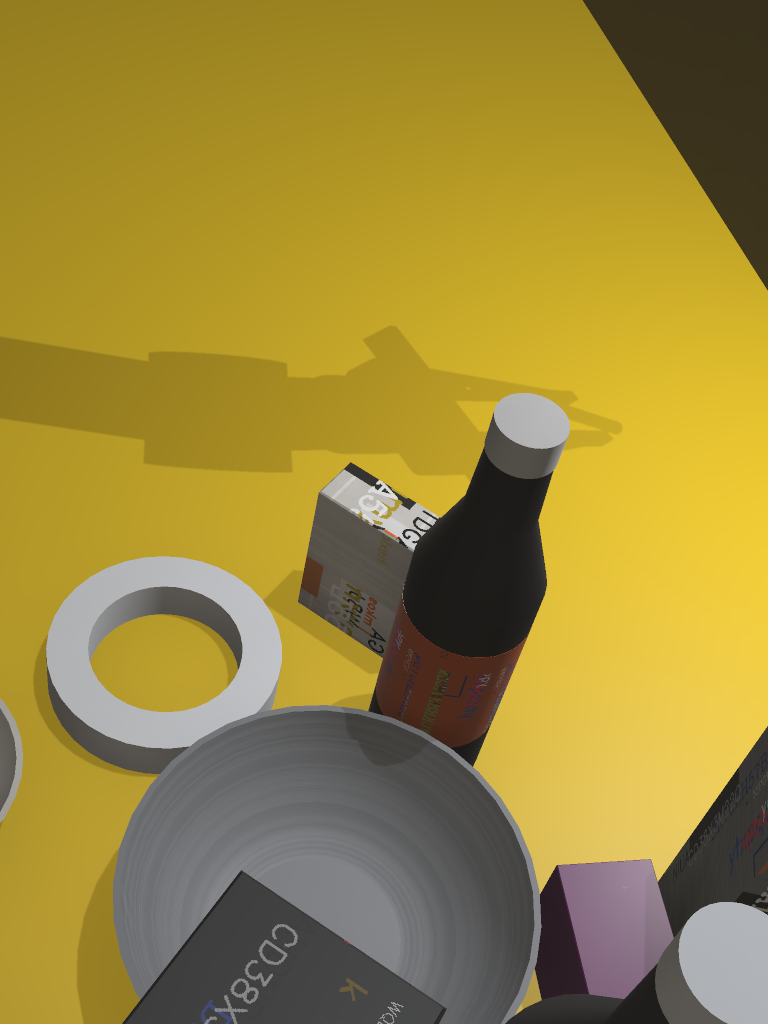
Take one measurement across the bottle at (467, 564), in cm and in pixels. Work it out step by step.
Physical size ≈ 5.9 cm
Opposite edges: (416, 544), (543, 596)
Apparent size = √((543 - 416)² + (596 - 544)²) = 137 px
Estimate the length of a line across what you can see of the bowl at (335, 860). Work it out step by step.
Physical size ≈ 17.9 cm
Opposite edges: (121, 843), (535, 876)
Apparent size = √((535 - 121)² + (876 - 843)²) = 415 px
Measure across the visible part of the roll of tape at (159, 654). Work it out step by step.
Physical size ≈ 11.8 cm
Opposite edges: (56, 715), (259, 597)
Apparent size = √((259 - 56)² + (715 - 597)²) = 235 px
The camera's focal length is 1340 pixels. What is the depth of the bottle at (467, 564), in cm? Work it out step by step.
Distance from the camera = focal length × physical size / apparent size = 1340 × 5.9 / 137 = 57.7 cm
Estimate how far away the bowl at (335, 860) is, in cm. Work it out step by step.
Distance from the camera = focal length × physical size / apparent size = 1340 × 17.9 / 415 = 57.8 cm
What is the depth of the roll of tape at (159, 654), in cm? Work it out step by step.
Distance from the camera = focal length × physical size / apparent size = 1340 × 11.8 / 235 = 67.3 cm
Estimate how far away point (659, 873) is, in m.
0.655
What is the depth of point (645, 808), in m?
0.678
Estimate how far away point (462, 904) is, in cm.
60.6
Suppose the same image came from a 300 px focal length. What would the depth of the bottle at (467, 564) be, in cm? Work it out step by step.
Distance from the camera = focal length × physical size / apparent size = 300 × 5.9 / 137 = 12.9 cm
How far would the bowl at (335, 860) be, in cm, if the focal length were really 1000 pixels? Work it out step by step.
Distance from the camera = focal length × physical size / apparent size = 1000 × 17.9 / 415 = 43.1 cm
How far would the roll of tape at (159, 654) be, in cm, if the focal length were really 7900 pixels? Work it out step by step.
Distance from the camera = focal length × physical size / apparent size = 7900 × 11.8 / 235 = 396.7 cm
